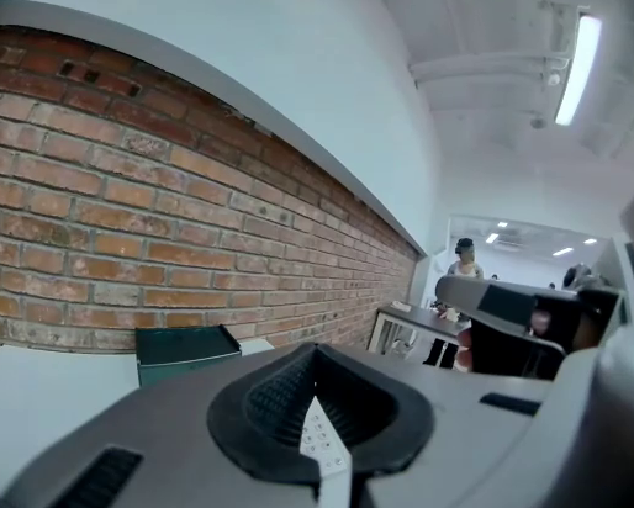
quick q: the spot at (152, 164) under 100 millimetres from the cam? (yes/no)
No.
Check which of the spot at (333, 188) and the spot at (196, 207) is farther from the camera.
spot at (333, 188)
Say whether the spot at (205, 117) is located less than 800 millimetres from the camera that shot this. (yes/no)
Yes.
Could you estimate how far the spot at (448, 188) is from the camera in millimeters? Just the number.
2496
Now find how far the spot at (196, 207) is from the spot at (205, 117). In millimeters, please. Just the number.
243
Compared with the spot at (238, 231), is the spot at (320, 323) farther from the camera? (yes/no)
Yes.
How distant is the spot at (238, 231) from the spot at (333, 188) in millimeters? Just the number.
488
